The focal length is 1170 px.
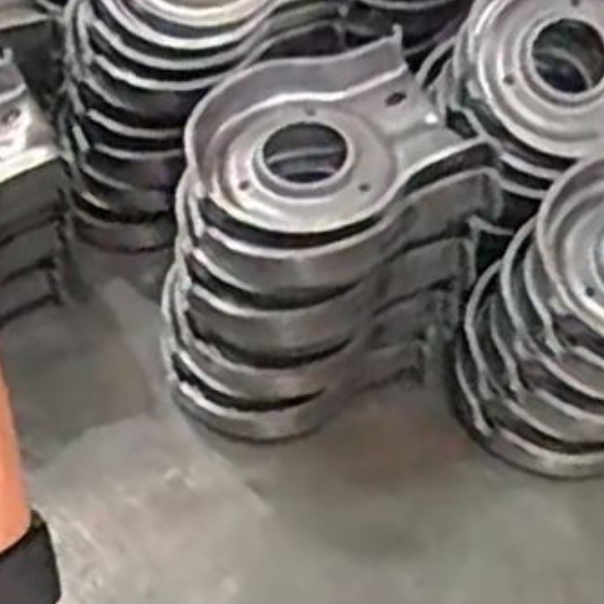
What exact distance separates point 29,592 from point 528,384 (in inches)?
11.31

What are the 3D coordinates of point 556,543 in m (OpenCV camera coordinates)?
(0.119, 0.114, 0.560)

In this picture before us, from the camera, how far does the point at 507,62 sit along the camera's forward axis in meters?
0.584

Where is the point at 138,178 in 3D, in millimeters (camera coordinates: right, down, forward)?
(-88, -66, 626)

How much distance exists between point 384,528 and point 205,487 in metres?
0.088

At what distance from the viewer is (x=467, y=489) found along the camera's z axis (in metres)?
0.580

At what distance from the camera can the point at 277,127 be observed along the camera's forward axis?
54.6 centimetres

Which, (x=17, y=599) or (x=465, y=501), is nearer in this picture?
(x=17, y=599)

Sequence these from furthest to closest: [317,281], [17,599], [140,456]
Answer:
1. [140,456]
2. [317,281]
3. [17,599]

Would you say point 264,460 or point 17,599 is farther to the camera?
point 264,460

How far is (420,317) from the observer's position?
0.583 m

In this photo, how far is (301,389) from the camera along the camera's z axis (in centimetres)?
56.9

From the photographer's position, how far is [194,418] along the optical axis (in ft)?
1.950

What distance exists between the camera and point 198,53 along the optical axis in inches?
23.12

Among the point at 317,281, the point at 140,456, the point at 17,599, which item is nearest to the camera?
the point at 17,599

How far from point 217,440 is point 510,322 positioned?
0.156 metres

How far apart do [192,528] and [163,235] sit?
0.205 meters

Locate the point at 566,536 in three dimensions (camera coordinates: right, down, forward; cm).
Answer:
(12.5, 11.1, 56.3)

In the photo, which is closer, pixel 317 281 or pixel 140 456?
pixel 317 281

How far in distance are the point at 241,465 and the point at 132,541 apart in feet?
0.227

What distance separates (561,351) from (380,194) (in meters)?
0.109

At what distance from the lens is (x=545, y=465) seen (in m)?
0.576

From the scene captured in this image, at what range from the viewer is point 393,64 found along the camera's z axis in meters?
0.567
